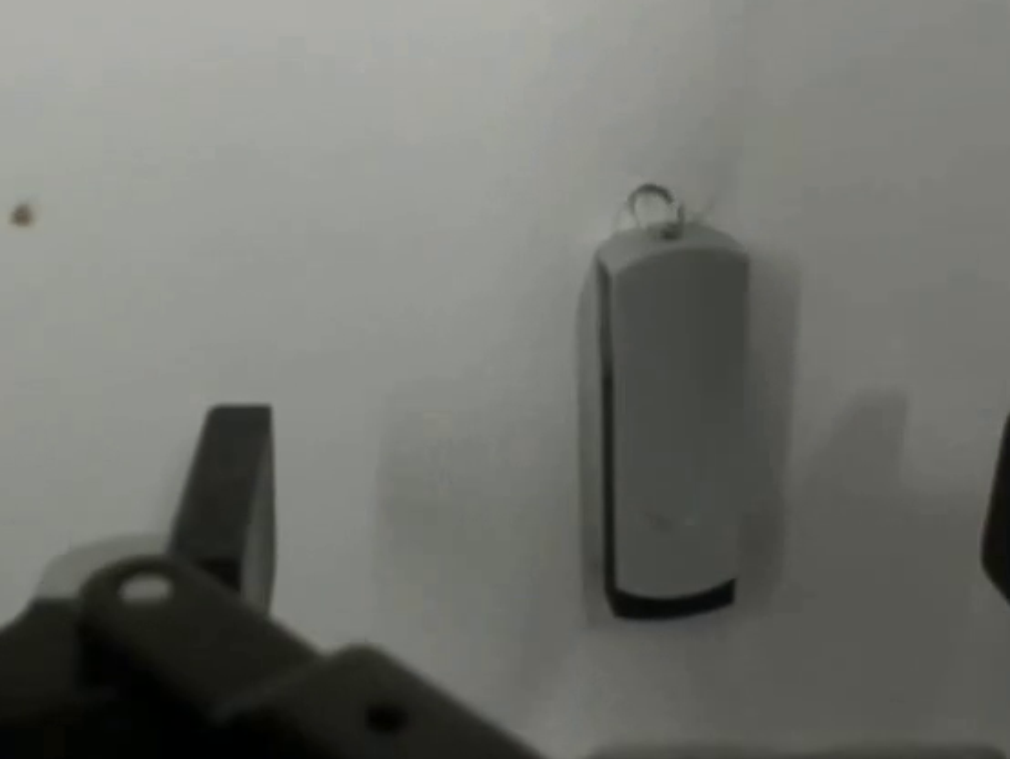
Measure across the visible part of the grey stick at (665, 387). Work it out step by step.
Physical span ≈ 5.8 cm
Opposite edges: (662, 186), (670, 619)
Span in the image = √((670 − 662)² + (619 − 186)²) = 433 px
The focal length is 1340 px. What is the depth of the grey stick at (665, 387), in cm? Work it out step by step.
Distance from the camera = focal length × physical span ÷ span in the image = 1340 × 5.8 ÷ 433 = 17.9 cm
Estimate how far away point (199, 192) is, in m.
0.161
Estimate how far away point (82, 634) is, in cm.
11.0
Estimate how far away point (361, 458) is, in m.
0.176
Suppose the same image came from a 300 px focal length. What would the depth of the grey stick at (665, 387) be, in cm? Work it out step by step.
Distance from the camera = focal length × physical span ÷ span in the image = 300 × 5.8 ÷ 433 = 4.0 cm
